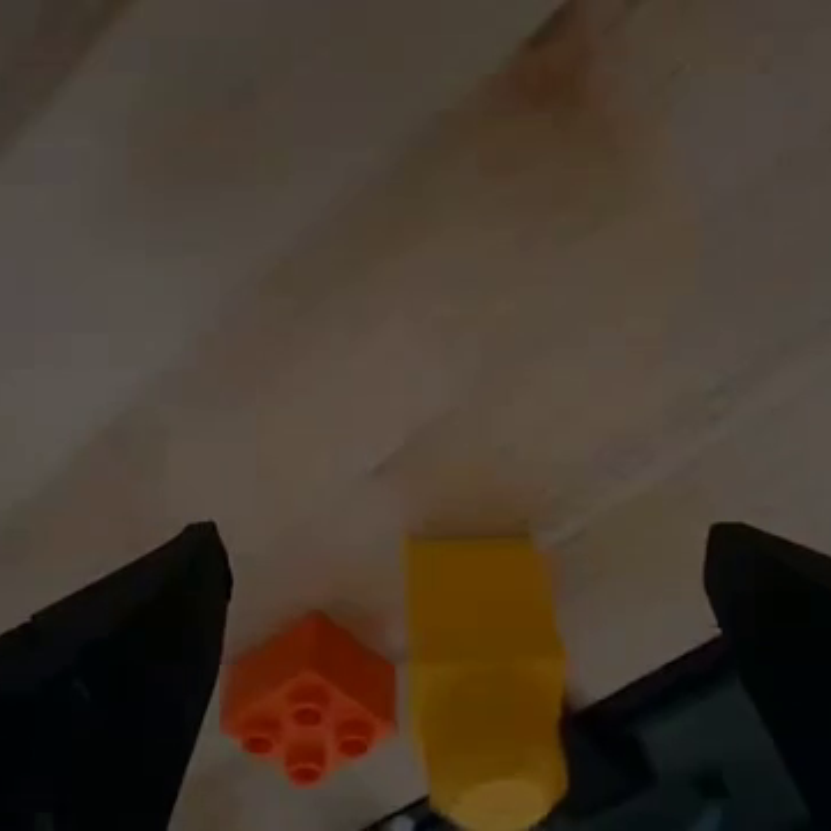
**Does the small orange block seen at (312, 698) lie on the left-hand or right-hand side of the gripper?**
left

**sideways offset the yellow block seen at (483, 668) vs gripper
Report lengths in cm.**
0.5 centimetres right

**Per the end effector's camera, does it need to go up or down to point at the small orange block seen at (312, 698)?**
down

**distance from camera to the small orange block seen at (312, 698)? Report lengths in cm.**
around 17.5 centimetres

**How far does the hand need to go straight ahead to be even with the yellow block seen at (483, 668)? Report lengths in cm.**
around 2.7 centimetres

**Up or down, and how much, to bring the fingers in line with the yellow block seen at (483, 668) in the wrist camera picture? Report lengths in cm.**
4.2 centimetres down

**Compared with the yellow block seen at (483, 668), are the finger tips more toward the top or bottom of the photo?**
top

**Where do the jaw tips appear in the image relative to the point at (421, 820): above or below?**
above

